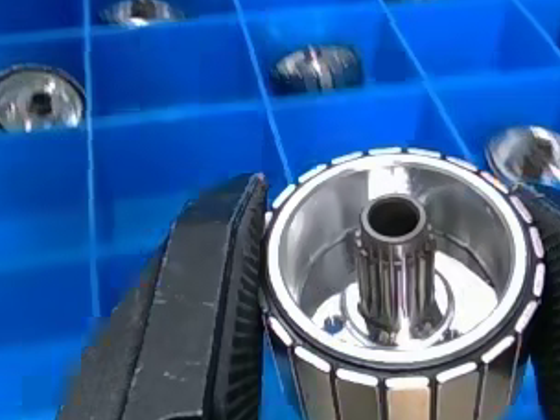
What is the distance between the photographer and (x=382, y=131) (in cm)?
23.1

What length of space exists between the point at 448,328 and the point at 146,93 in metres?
0.186

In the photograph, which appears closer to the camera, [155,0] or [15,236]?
[15,236]

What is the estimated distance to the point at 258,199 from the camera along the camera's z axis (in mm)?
94

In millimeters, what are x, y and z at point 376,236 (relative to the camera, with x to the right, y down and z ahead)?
(11, 3, 83)

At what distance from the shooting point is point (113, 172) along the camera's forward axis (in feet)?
0.709

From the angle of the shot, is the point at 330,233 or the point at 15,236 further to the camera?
the point at 15,236

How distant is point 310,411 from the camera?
89 mm

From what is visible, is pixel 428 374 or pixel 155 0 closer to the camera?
pixel 428 374

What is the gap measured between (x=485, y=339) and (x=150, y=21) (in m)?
0.212

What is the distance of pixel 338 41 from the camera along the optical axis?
0.257 meters

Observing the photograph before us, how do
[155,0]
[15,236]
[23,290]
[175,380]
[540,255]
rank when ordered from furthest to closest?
[155,0]
[15,236]
[23,290]
[540,255]
[175,380]

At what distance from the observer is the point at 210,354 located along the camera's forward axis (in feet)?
0.215

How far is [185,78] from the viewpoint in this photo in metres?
0.252

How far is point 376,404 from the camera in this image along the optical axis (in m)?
0.081

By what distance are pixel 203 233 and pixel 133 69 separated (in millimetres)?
178

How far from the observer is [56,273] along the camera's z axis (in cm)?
17.6

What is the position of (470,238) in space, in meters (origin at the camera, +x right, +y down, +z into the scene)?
(0.025, 0.004, 0.094)

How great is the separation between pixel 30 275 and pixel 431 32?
0.549 feet

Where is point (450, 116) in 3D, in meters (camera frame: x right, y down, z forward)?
(0.055, -0.030, 0.233)

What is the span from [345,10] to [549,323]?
0.627ft

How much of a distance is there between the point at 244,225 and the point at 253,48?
0.523 feet

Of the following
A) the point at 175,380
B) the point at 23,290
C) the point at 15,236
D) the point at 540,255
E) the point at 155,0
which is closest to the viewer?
the point at 175,380
